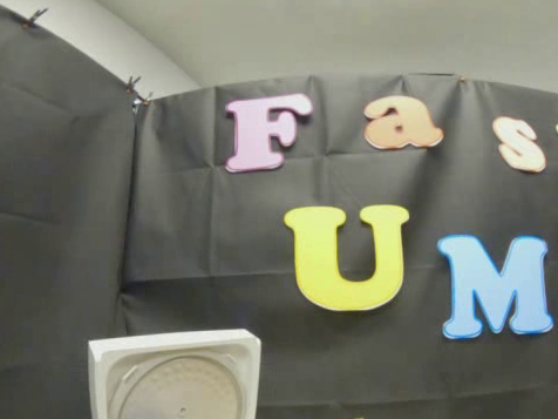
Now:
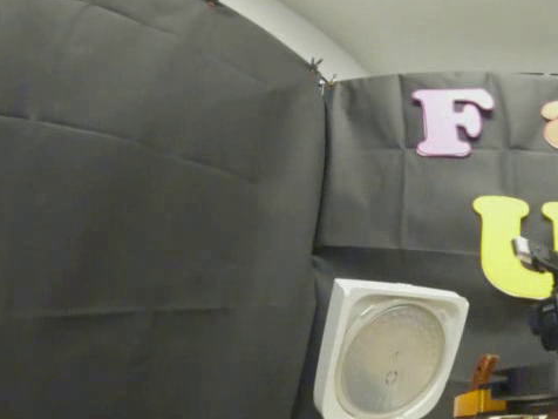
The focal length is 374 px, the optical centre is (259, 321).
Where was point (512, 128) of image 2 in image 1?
[330, 132]
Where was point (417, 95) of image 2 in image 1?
[231, 107]
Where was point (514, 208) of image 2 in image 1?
[329, 217]
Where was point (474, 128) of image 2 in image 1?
[288, 137]
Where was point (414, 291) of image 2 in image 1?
[188, 341]
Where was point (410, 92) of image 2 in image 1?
[225, 104]
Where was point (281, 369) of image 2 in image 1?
hidden
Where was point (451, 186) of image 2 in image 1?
[262, 201]
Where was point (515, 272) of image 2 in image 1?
[334, 285]
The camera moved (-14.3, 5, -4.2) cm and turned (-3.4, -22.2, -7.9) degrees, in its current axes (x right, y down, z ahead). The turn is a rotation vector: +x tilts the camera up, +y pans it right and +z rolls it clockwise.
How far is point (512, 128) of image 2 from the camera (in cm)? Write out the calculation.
In image 1: (330, 132)
Lens distortion: too large to triangulate
Estimated depth: about 86.0 cm
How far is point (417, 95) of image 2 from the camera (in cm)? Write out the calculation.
In image 1: (231, 107)
Lens distortion: too large to triangulate
Estimated depth: about 106.2 cm
